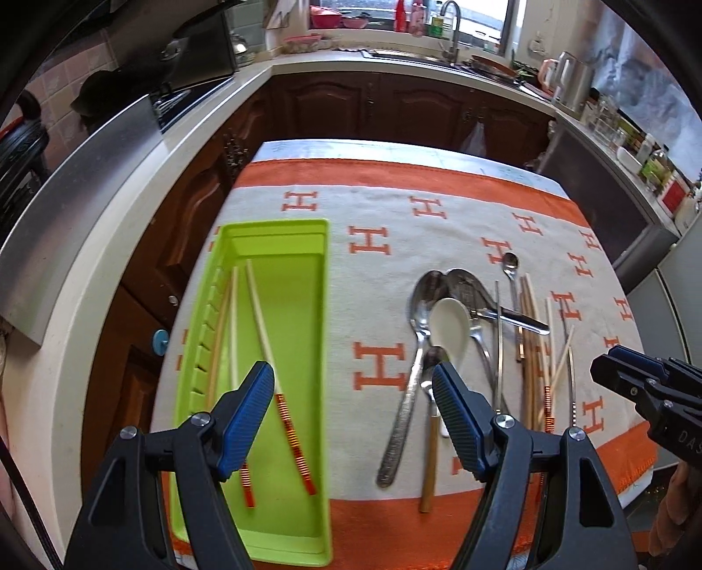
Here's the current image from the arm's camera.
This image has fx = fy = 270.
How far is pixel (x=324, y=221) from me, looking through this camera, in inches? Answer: The depth is 10.3 in.
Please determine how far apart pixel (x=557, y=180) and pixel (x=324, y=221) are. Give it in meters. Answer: Roughly 1.048 m in a straight line.
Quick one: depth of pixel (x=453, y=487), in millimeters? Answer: 175 mm or so.
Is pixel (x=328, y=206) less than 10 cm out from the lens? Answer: no
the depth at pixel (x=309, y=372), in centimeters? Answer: Around 22.8 cm.
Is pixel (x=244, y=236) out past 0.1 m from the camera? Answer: yes
